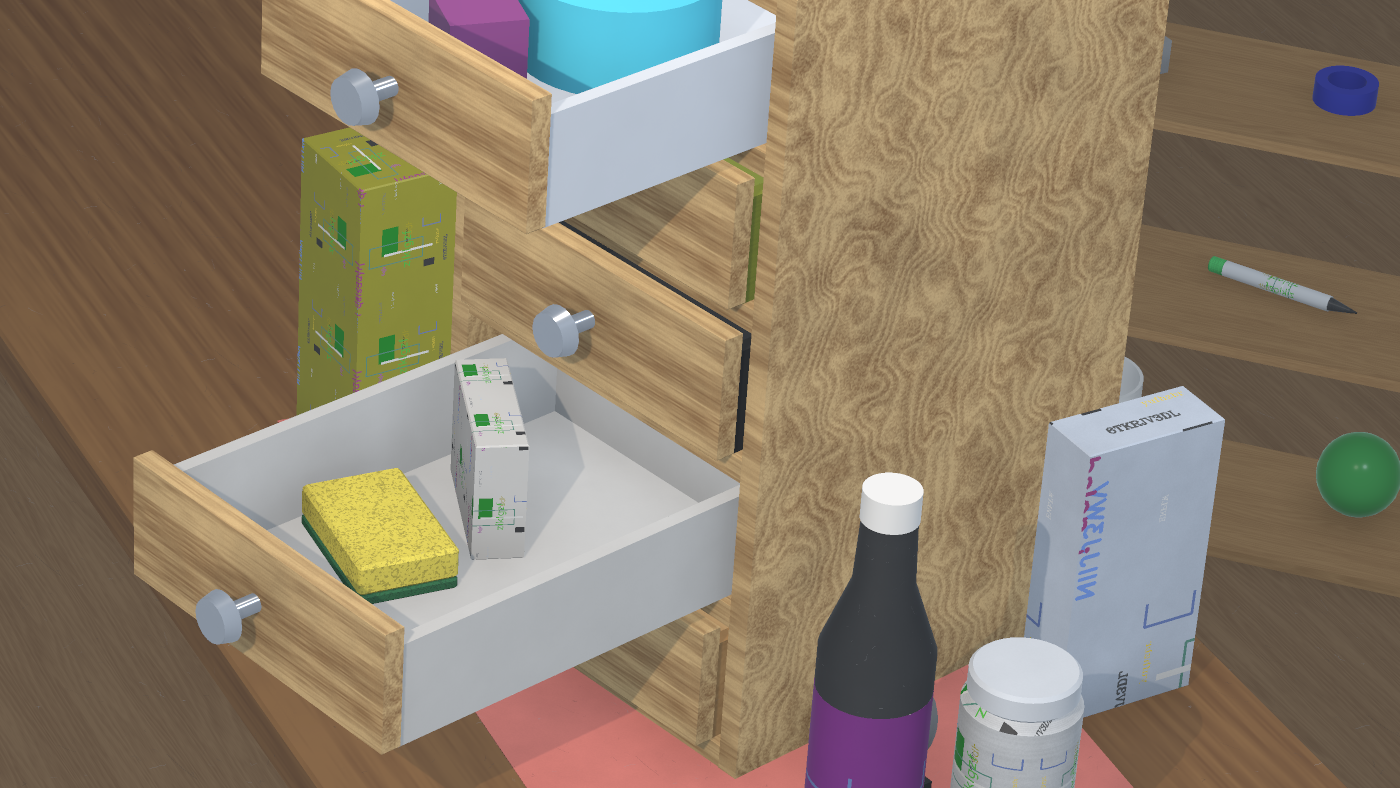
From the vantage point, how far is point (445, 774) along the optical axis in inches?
96.75

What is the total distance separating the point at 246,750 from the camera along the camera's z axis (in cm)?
363.3

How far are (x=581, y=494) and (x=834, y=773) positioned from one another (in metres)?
0.245

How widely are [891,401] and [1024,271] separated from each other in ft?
0.339

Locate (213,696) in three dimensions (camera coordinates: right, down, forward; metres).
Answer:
(-0.383, 0.238, 3.692)

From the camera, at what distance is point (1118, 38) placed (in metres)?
2.424

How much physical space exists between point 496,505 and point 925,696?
0.835 ft

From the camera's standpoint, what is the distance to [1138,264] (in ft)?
13.000

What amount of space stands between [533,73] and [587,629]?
0.281 meters

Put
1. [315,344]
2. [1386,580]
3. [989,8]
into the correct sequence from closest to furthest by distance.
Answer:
[989,8], [315,344], [1386,580]

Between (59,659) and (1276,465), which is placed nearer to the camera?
(59,659)

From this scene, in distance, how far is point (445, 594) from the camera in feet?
7.917

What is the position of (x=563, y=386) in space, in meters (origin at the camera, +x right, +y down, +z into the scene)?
(-0.075, -0.004, 2.561)

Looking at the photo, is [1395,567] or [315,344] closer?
[315,344]

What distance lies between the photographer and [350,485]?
2.451 metres

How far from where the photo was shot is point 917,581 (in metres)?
2.507

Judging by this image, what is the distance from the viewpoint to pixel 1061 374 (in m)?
2.517
